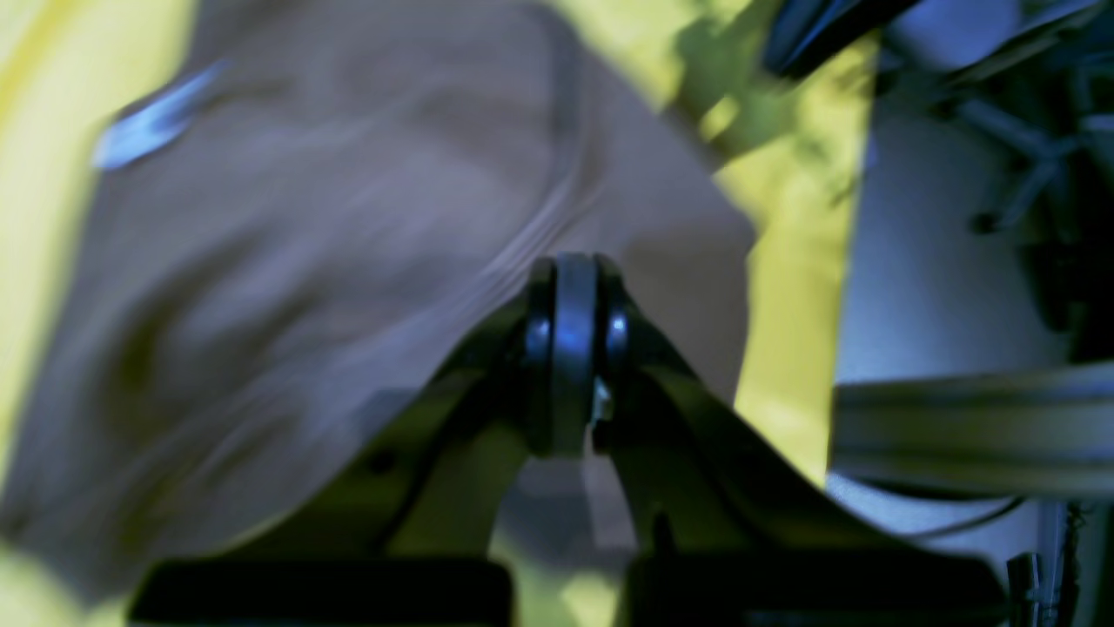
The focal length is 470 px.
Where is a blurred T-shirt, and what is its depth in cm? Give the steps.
Location: (331, 262)
Opposite edges: (56, 331), (678, 135)
Size in the image = √((678 - 56)² + (331 - 135)²) = 652 px
Real size ≈ 26.8 cm
Distance from the camera = focal length × real size / size in the image = 470 × 26.8 / 652 = 19.3 cm
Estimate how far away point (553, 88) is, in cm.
23.3
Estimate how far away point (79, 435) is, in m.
0.150
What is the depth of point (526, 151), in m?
0.221
